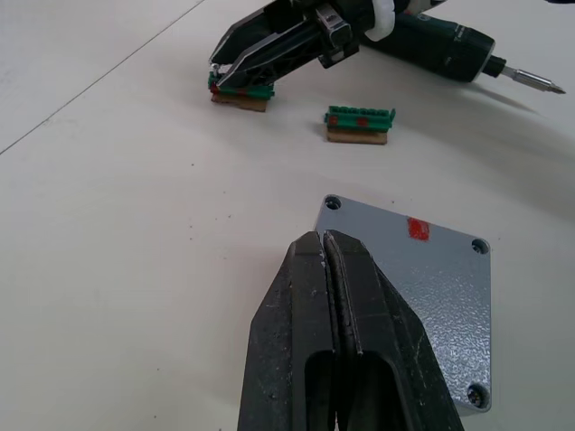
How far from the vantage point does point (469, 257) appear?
0.152 m

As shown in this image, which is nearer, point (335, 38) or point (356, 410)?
point (356, 410)

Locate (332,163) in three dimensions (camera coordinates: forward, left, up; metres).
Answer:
(0.248, -0.031, 0.036)

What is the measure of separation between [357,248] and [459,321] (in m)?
0.083

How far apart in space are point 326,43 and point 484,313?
0.172 m

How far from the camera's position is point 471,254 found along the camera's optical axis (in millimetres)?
153

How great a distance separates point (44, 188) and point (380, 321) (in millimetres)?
236

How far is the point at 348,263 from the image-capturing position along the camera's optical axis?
7.5 cm

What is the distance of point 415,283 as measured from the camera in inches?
5.64

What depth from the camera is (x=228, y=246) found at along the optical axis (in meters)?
0.207

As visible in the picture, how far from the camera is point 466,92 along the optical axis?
30.3 cm

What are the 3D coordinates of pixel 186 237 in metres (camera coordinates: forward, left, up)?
(0.209, 0.059, -0.013)

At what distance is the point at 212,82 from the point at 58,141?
0.376 ft

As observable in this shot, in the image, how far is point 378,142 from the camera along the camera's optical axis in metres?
0.258

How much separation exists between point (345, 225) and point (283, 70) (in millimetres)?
134

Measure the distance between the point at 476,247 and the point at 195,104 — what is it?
8.41 inches

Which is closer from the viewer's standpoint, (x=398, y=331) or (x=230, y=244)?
(x=398, y=331)

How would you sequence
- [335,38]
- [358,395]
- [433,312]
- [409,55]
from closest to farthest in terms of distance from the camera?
[358,395] < [433,312] < [335,38] < [409,55]

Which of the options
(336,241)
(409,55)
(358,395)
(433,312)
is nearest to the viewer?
(358,395)

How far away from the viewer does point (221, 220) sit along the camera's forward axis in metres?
0.216

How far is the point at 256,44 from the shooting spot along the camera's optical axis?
9.08 inches

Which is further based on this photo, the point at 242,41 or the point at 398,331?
the point at 242,41

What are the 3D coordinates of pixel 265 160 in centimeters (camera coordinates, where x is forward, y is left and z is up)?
(24.4, 1.5, 3.8)
